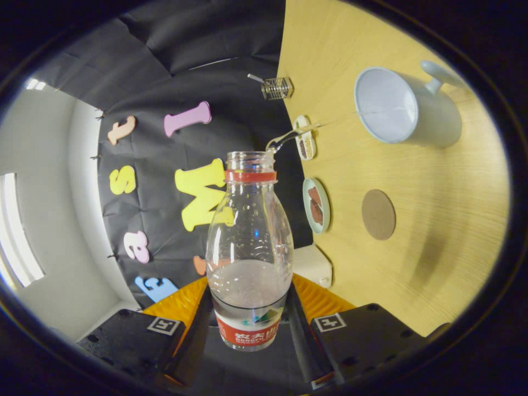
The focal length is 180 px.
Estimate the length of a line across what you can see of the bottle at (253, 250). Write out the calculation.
Real span ≈ 5.0 cm
Edges: (206, 250), (292, 250)
Span in the image = 292 - 206 = 86 px
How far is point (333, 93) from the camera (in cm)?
27.6
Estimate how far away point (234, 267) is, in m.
0.09
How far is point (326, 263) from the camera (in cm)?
51.2
